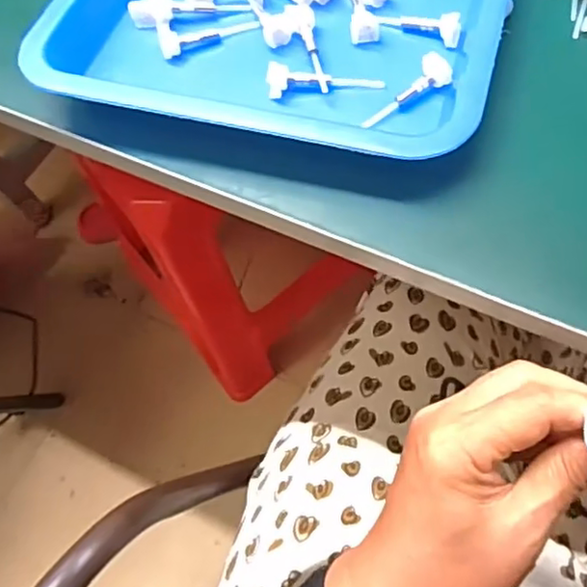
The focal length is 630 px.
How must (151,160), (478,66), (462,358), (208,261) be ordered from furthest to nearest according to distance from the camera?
(208,261), (462,358), (151,160), (478,66)

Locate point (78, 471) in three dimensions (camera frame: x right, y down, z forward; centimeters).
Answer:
(-33.4, 27.4, 110.2)

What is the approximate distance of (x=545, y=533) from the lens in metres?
0.253

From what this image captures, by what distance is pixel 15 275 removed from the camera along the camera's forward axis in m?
1.259

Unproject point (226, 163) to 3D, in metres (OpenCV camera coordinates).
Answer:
(-0.035, -0.072, 0.342)

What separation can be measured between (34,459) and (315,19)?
0.964 meters

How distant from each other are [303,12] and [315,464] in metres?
0.324

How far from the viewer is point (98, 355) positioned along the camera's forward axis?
117.4 cm

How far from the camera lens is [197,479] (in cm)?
52.4

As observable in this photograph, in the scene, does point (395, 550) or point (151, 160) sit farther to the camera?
point (151, 160)

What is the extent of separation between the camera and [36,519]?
109.7cm

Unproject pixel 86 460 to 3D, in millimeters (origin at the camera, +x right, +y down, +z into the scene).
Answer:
(-328, 262, 1121)

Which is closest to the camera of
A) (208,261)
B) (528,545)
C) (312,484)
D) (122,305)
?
(528,545)

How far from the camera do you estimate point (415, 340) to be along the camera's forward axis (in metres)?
0.537

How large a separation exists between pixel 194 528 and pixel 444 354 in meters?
0.617

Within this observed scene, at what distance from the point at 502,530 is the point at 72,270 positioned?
1.116 m

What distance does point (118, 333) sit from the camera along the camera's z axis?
118.9 centimetres

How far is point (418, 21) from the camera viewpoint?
356mm

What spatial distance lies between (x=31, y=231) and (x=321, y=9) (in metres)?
1.002

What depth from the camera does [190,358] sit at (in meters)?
1.130

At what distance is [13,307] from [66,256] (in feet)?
0.448

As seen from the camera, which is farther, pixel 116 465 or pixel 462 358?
pixel 116 465
